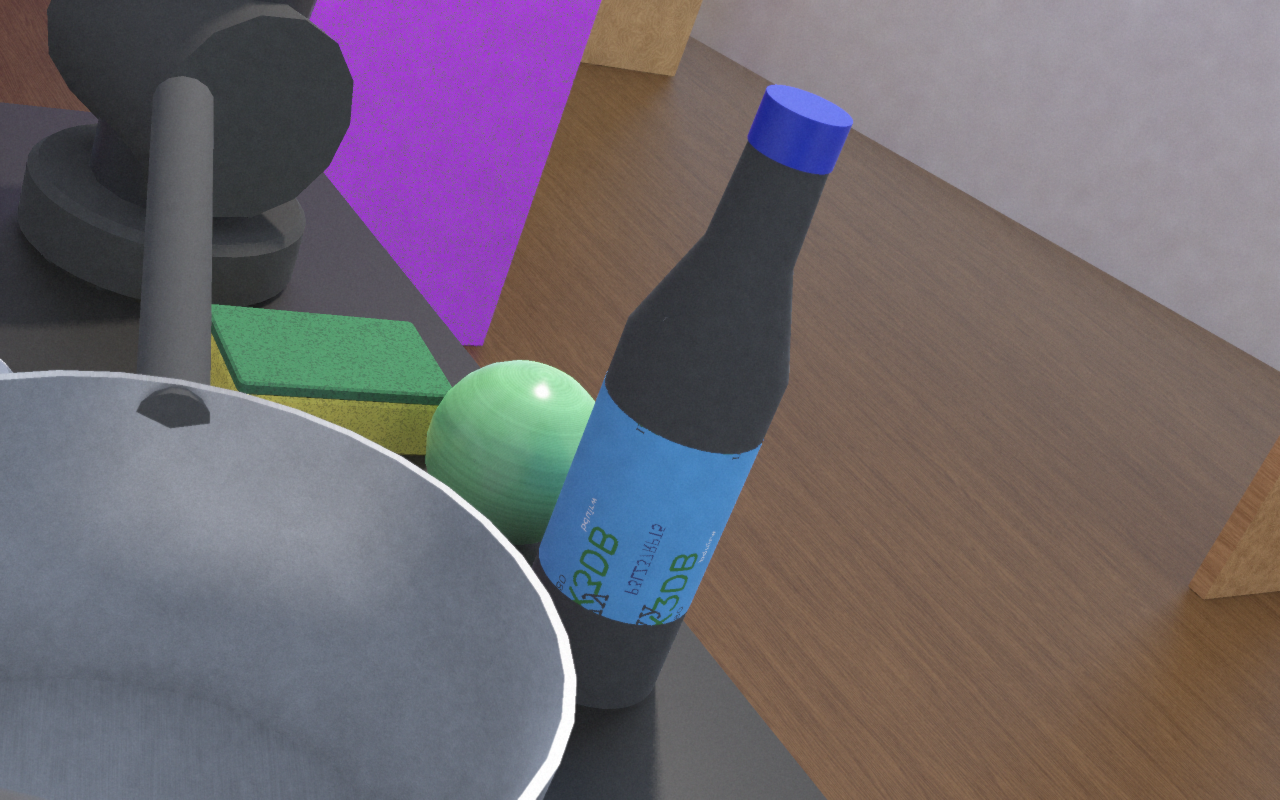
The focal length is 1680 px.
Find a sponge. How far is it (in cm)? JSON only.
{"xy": [332, 370], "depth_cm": 69.6}
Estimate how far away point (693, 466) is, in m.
0.57
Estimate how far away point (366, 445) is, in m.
0.50
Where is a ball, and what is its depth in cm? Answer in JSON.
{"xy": [509, 443], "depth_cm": 64.4}
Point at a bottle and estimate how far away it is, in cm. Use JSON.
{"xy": [685, 411], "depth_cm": 55.9}
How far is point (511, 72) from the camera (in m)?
2.13
